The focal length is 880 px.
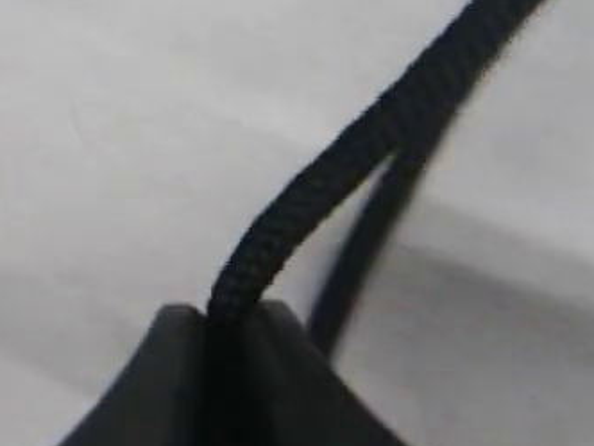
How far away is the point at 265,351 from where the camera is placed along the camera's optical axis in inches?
4.00

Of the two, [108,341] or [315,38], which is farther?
[108,341]

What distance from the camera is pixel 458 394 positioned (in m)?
0.179

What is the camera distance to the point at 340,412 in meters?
0.089

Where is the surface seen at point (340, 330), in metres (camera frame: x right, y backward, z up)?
(0.008, -0.180, -0.021)

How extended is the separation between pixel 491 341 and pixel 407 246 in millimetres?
23

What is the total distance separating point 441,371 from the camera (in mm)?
178

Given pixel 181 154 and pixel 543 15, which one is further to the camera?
pixel 181 154

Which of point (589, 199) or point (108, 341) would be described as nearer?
point (589, 199)

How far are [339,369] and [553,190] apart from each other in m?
0.054

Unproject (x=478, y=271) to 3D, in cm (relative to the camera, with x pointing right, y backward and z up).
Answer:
(3.4, -17.2, -0.9)

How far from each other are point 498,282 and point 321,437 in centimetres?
9.6

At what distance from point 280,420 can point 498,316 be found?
0.095 metres

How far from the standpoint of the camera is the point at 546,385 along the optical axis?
17.4 centimetres

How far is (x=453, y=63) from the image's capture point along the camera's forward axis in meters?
0.120

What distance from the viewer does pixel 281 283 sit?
18.1 cm

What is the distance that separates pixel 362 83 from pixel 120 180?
0.180 ft

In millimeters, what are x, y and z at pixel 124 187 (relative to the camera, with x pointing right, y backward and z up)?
(-37, -184, 7)

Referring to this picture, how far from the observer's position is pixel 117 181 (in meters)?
0.184

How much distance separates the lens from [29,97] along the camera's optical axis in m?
0.184
